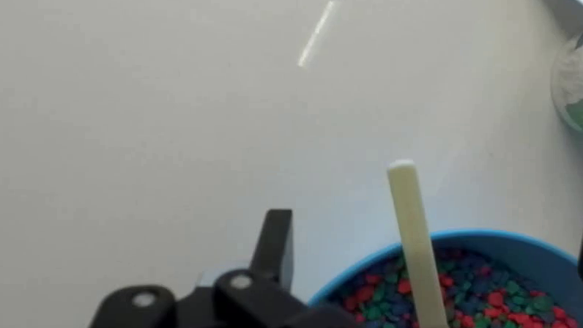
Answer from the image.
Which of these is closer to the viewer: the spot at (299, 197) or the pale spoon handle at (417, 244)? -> pale spoon handle at (417, 244)
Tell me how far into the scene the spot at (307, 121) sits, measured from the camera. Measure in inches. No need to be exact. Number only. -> 10
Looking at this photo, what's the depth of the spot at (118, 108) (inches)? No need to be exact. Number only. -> 10
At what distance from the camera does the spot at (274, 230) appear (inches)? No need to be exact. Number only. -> 6
